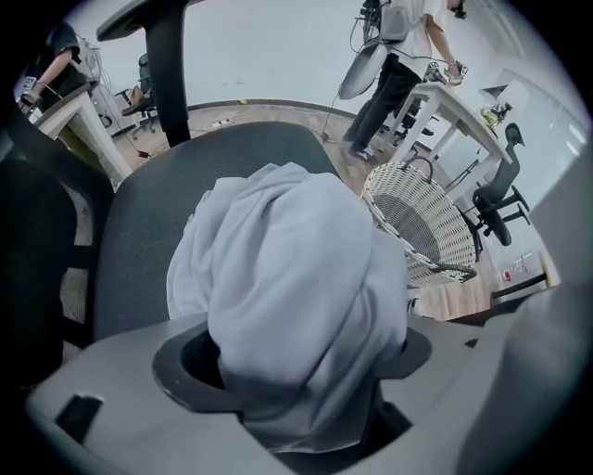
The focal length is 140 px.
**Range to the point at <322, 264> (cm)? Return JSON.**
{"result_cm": 7.6}

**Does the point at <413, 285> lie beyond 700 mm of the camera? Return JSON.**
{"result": false}

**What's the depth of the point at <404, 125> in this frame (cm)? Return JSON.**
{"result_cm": 138.5}

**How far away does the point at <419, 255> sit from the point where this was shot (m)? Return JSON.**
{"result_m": 0.212}

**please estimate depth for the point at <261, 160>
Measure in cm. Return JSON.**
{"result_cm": 17.2}

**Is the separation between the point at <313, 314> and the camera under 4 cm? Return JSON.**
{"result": false}

